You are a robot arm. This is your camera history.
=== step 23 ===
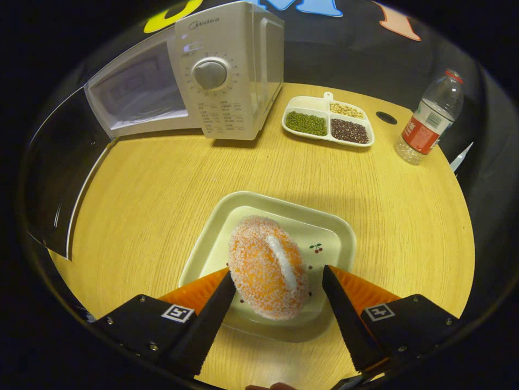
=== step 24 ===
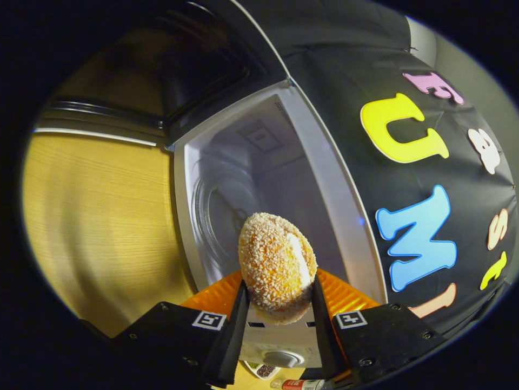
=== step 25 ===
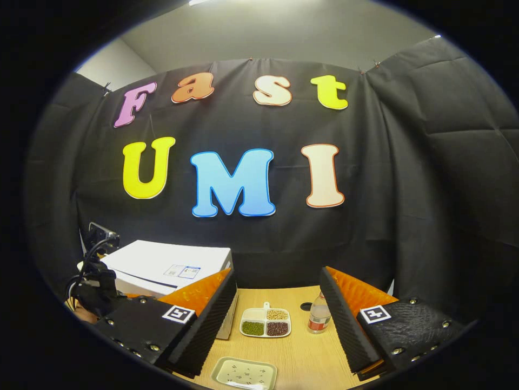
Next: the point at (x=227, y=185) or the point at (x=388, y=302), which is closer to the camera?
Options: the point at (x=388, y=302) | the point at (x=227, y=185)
the point at (x=388, y=302)
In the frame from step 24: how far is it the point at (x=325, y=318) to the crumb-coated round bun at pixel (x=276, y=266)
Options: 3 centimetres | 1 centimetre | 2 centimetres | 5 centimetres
5 centimetres
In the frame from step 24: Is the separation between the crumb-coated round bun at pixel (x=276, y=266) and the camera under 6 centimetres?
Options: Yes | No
No
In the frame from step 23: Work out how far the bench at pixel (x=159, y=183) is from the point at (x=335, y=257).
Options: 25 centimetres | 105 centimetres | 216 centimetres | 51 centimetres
25 centimetres
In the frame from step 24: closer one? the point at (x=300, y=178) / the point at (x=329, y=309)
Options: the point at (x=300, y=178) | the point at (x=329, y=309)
the point at (x=329, y=309)
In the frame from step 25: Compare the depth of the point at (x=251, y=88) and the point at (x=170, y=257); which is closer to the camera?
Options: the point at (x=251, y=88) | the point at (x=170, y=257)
the point at (x=170, y=257)
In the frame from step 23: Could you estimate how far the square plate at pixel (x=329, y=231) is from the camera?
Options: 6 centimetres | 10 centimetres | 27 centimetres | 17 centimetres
17 centimetres
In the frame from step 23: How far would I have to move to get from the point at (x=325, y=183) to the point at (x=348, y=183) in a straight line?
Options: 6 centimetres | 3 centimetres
3 centimetres
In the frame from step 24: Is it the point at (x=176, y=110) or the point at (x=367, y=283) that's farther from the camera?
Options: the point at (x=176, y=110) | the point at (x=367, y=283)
the point at (x=176, y=110)
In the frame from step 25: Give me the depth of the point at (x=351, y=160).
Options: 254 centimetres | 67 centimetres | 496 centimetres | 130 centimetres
67 centimetres
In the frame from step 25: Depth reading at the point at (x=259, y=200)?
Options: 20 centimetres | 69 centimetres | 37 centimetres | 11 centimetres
69 centimetres
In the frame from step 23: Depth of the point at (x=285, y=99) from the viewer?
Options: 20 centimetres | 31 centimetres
31 centimetres
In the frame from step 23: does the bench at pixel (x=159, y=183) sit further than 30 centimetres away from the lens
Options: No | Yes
No
